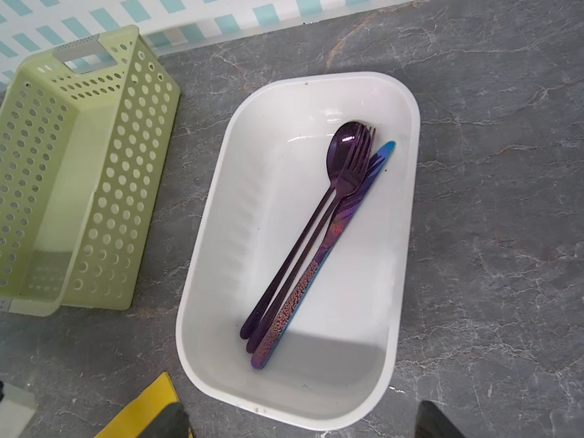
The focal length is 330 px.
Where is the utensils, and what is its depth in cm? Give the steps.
Pixel: (330, 238)
Opposite edges: (252, 366), (385, 144)
Apparent span = √((385 − 252)² + (366 − 144)²) = 259 px
Physical span ≈ 22.0 cm
Depth = focal length × physical span / apparent span = 330 × 22.0 / 259 = 28.0 cm
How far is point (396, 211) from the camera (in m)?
0.286
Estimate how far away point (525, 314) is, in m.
0.235
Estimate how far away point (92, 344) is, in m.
0.361
